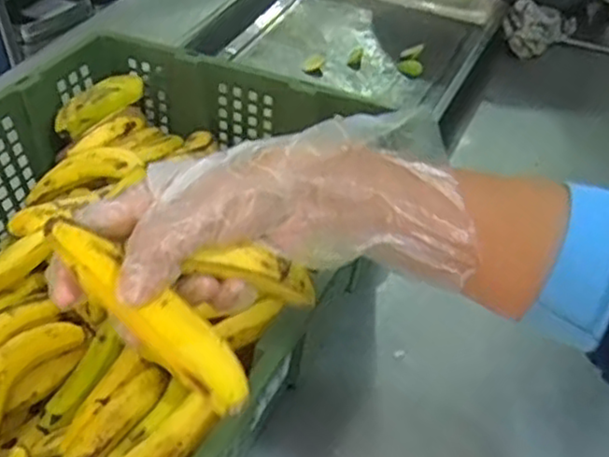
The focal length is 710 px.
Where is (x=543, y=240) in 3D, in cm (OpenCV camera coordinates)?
(12.2, 0.6, 36.2)

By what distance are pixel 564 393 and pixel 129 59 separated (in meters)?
0.57

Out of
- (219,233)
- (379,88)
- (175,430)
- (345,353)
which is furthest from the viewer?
(379,88)

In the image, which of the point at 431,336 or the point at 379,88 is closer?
the point at 431,336

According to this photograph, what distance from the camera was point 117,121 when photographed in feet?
2.46

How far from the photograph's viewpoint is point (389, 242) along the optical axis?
0.36 m

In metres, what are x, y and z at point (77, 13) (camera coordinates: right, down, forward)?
(-0.700, -0.664, 2.195)

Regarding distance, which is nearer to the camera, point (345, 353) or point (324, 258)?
point (324, 258)

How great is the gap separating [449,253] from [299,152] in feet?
0.30

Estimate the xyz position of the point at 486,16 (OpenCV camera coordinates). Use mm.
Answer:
(301, -352, 1178)

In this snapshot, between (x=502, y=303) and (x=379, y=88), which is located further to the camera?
(x=379, y=88)

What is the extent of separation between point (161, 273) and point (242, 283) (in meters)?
0.05

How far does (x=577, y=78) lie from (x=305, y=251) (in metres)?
0.92

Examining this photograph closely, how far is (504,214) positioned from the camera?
0.37 meters

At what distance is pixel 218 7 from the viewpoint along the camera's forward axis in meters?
1.20

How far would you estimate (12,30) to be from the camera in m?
2.03

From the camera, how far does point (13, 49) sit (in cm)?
205.8

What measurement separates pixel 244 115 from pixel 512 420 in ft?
1.33

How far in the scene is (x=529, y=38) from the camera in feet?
3.72

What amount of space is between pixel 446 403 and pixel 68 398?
32.3 centimetres

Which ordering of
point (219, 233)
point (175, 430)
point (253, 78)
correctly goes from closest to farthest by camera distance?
1. point (219, 233)
2. point (175, 430)
3. point (253, 78)

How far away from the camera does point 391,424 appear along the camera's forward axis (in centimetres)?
61.6

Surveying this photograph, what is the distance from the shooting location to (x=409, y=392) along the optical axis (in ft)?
2.10
